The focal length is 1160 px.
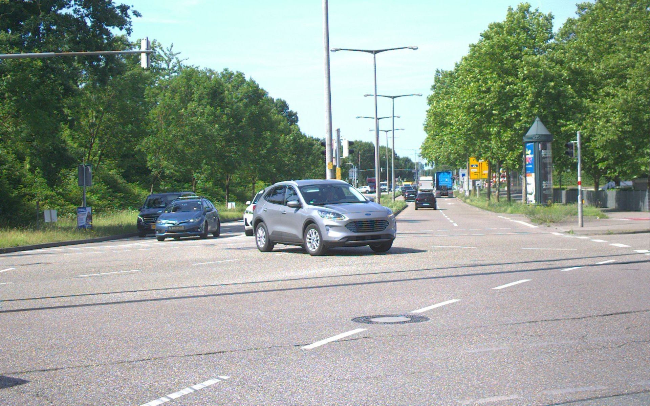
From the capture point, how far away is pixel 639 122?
68655 mm

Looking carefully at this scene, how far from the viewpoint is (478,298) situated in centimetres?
1521

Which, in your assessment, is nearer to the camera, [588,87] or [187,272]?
[187,272]

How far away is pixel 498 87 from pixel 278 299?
57.1 meters

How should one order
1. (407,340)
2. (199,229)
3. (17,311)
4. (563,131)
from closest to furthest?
1. (407,340)
2. (17,311)
3. (199,229)
4. (563,131)

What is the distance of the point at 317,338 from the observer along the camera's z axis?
1165 cm

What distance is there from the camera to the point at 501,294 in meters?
15.6

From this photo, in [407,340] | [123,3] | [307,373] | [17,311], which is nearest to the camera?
[307,373]

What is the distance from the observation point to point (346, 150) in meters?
37.5

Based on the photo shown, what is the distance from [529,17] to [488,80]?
5044mm

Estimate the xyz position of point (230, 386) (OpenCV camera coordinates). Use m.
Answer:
(-0.72, 1.45, 9.02)

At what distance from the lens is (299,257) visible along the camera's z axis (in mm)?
25058

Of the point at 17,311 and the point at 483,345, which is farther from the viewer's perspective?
the point at 17,311

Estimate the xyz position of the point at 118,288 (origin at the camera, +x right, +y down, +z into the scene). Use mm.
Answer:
(-3217, 1410, 18274)

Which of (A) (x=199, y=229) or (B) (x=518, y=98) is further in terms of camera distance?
(B) (x=518, y=98)

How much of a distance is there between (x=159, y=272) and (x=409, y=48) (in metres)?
50.1

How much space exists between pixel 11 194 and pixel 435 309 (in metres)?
44.2

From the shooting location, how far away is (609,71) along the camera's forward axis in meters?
71.3

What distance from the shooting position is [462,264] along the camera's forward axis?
21391mm

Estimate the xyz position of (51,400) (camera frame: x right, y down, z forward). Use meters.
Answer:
(-2.03, 1.50, 8.67)

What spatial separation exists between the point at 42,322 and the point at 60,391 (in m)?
4.79

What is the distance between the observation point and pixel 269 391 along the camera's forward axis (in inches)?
349

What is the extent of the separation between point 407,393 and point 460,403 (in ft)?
1.76
